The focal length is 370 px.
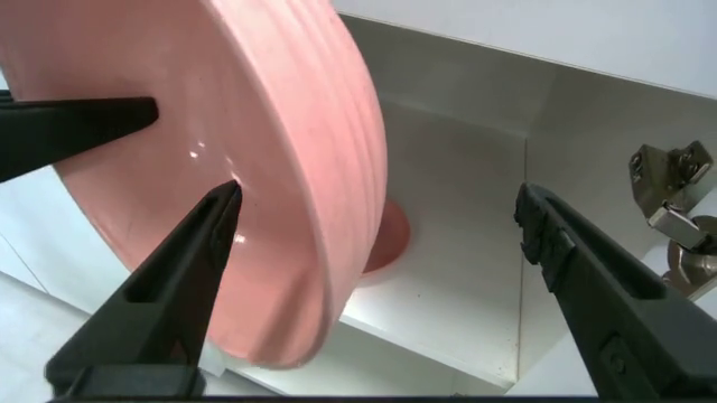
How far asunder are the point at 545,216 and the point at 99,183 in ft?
0.580

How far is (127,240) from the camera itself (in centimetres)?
16.6

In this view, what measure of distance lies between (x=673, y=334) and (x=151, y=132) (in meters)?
0.186

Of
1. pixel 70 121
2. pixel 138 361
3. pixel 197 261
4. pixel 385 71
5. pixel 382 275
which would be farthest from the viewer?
pixel 385 71

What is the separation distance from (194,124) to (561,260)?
153 millimetres

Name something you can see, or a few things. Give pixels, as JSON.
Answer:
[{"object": "bowl", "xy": [258, 157]}]

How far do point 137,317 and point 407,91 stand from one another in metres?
0.646

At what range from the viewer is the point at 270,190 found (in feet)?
0.542

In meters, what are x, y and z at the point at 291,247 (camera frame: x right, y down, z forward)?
(-0.028, 0.020, 0.159)

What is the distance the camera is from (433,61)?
1.992 ft

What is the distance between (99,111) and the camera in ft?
0.470

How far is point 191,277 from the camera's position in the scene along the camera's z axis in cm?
8.3

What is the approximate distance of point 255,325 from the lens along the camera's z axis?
0.498 feet

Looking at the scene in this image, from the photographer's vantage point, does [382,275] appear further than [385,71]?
No

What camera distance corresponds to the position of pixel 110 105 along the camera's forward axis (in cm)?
14.6

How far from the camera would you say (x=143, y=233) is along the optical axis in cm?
16.8

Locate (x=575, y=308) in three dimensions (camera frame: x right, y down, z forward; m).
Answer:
(0.054, 0.026, 0.089)

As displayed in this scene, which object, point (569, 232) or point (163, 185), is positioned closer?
point (569, 232)
